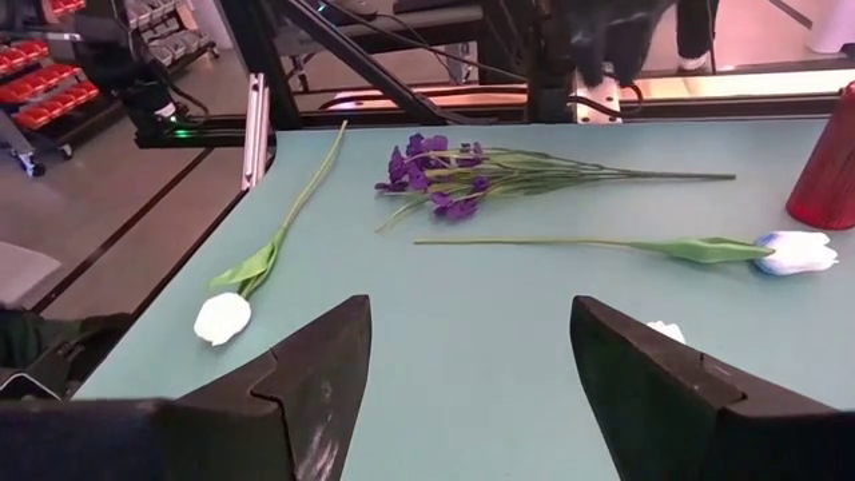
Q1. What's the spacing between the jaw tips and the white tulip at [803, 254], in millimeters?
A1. 334 millimeters.

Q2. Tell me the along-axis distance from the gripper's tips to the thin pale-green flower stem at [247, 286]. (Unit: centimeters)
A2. 26.7 centimeters.

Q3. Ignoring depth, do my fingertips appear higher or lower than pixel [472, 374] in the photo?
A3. Higher.

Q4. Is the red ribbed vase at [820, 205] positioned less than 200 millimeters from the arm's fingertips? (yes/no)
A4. No.

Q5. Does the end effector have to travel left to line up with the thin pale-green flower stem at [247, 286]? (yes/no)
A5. Yes.

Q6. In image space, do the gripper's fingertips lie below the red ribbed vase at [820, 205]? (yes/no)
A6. Yes.

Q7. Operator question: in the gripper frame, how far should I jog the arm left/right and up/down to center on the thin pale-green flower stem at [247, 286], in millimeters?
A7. Left: 184 millimeters / down: 123 millimeters.

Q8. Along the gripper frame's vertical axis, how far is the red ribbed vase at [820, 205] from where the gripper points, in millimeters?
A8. Down: 39 millimeters.

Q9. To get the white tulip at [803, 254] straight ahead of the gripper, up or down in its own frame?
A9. Down.

